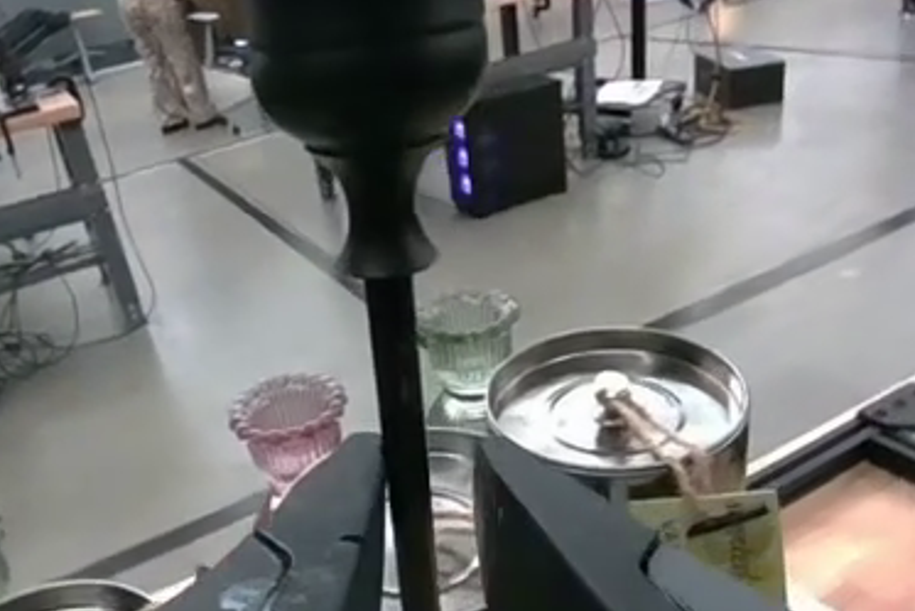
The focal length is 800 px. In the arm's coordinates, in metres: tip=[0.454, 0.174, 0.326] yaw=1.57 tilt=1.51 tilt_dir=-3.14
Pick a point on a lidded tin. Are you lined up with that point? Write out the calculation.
Lidded tin: pixel (624, 418)
Going straight down, the gripper lands at: (430, 485)
Offset right in the image ~ 0.063 m
Offset up in the image ~ 0.114 m
Image right, in the arm's axes = (cos(yaw), sin(yaw)) = (cos(1.57), sin(1.57)) = (0.001, 1.000)
Image up, in the arm's axes = (-sin(yaw), cos(yaw)) = (-1.000, 0.001)
Move = offset right * image right + offset up * image up = 0.063 * (0.001, 1.000) + 0.114 * (-1.000, 0.001) = (-0.114, 0.063) m
New position = tip + move = (0.454, 0.174) + (-0.114, 0.063) = (0.340, 0.237) m
Distance to move = sqrt((-0.114)**2 + 0.063**2) = 0.130 m
Lined up (within 0.02 m)? 0.130 >= 0.02, so no
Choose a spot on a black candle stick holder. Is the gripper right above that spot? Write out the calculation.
Black candle stick holder: pixel (366, 72)
Going straight down, the gripper lands at: (430, 485)
Offset right in the image ~ -0.005 m
Offset up in the image ~ -0.006 m (as if seen from straight overhead; perspective puts the point's pixel above the landing spot)
Image right, in the arm's axes = (cos(yaw), sin(yaw)) = (cos(1.57), sin(1.57)) = (0.001, 1.000)
Image up, in the arm's axes = (-sin(yaw), cos(yaw)) = (-1.000, 0.001)
Move = offset right * image right + offset up * image up = -0.005 * (0.001, 1.000) + (-0.006) * (-1.000, 0.001) = (0.006, -0.005) m
New position = tip + move = (0.454, 0.174) + (0.006, -0.005) = (0.460, 0.169) m
Distance to move = sqrt(0.006**2 + (-0.005)**2) = 0.008 m
Lined up (within 0.02 m)? 0.008 < 0.02, so yes
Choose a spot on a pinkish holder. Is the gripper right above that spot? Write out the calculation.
Pinkish holder: pixel (290, 430)
Going straight down, the gripper lands at: (430, 485)
Offset right in the image ~ -0.038 m
Offset up in the image ~ 0.132 m
Image right, in the arm's axes = (cos(yaw), sin(yaw)) = (cos(1.57), sin(1.57)) = (0.001, 1.000)
Image up, in the arm's axes = (-sin(yaw), cos(yaw)) = (-1.000, 0.001)
Move = offset right * image right + offset up * image up = -0.038 * (0.001, 1.000) + 0.132 * (-1.000, 0.001) = (-0.132, -0.038) m
New position = tip + move = (0.454, 0.174) + (-0.132, -0.038) = (0.322, 0.136) m
Distance to move = sqrt((-0.132)**2 + (-0.038)**2) = 0.137 m
Lined up (within 0.02 m)? 0.137 >= 0.02, so no
